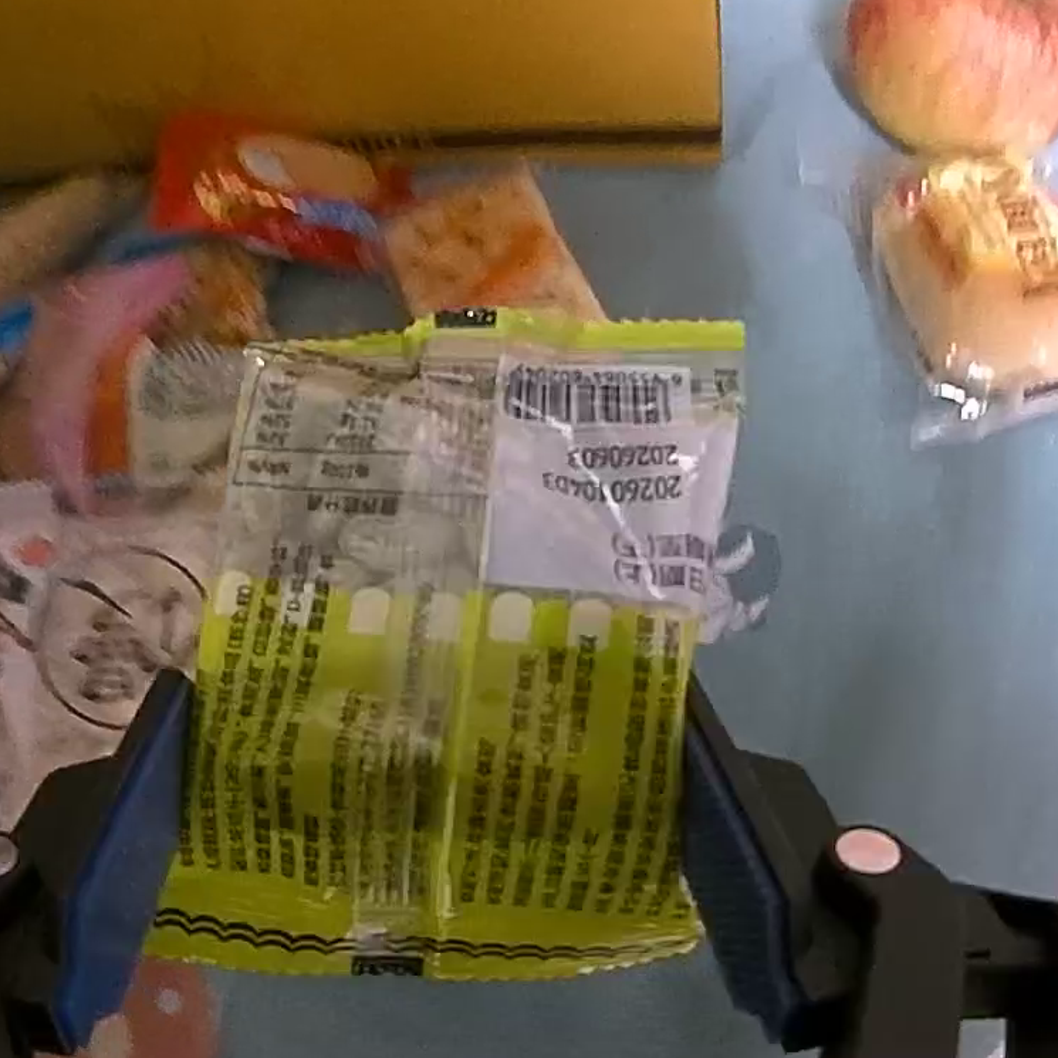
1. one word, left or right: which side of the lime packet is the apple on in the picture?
right
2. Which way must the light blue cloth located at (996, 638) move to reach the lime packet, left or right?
left
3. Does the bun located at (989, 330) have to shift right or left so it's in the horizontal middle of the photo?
left
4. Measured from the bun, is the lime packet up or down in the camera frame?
down
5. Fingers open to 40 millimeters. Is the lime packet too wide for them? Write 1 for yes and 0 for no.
1
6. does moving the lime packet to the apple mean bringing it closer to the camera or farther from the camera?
farther
